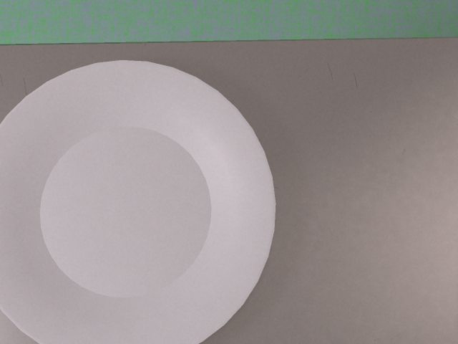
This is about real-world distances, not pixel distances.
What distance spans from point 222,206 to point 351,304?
13.8 cm

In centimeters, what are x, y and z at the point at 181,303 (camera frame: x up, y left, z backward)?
(-11.1, 4.0, -61.3)

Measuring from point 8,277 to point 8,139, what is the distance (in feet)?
0.39

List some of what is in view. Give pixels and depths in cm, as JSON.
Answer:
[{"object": "plate", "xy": [129, 208], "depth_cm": 63.3}]

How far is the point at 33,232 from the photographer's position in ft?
2.06

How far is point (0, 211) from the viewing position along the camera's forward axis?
0.62m

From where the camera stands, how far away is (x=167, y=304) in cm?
61.4

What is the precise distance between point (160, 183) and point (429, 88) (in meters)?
0.25

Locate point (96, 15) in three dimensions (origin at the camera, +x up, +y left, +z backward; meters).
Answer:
(0.357, 0.301, -1.662)

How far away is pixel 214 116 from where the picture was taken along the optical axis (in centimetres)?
63.2

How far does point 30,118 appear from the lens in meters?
0.63

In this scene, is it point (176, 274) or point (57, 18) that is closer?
point (176, 274)

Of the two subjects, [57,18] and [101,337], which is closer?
[101,337]

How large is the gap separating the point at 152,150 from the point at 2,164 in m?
0.13

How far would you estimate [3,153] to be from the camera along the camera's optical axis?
62.7 centimetres

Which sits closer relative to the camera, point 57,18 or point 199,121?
point 199,121

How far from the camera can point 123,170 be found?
639 millimetres

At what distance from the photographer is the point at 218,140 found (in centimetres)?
63.3
